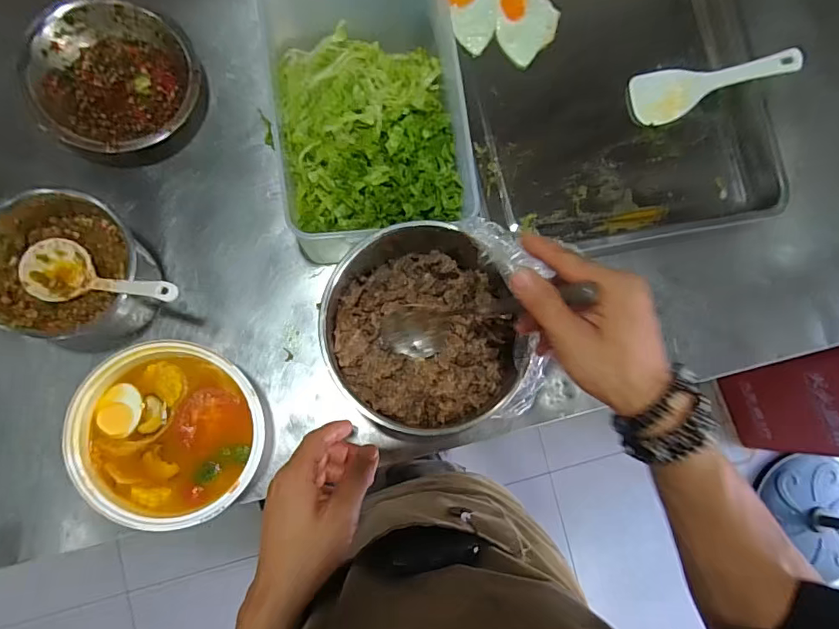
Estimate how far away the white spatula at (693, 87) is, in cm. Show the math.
Opposite edges: (627, 99), (802, 68)
Real size: about 22.2 cm
Size in pixels = sqrt((802 - 627)^2 + (99 - 68)^2) = 178 px
Focal length: about 490 px
Depth = focal length * real size / size in pixels = 490 * 22.2 / 178 = 61.1 cm
